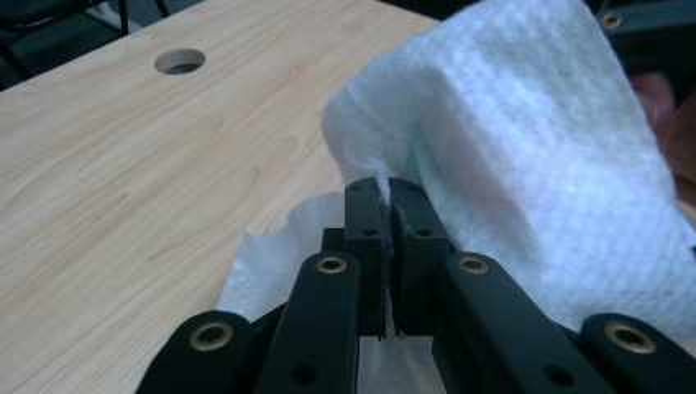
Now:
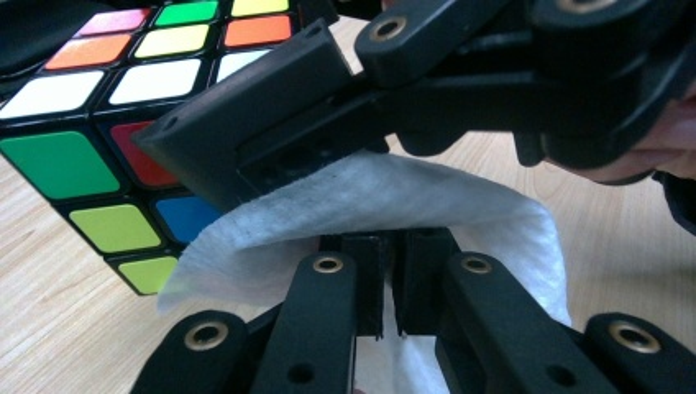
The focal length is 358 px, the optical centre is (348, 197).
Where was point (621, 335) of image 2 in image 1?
on the gripper
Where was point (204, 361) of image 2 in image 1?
on the gripper
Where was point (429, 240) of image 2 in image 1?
on the gripper
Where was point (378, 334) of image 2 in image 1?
on the gripper
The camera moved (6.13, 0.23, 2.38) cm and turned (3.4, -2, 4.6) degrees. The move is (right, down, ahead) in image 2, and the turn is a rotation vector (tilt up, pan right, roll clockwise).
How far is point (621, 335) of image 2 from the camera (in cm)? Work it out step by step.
Same point in image 1: it moves with the camera, so can't triangulate
Depth by eye: about 6.6 cm
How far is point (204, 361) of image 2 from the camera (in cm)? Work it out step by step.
Same point in image 1: it moves with the camera, so can't triangulate
Depth by eye: about 6.2 cm
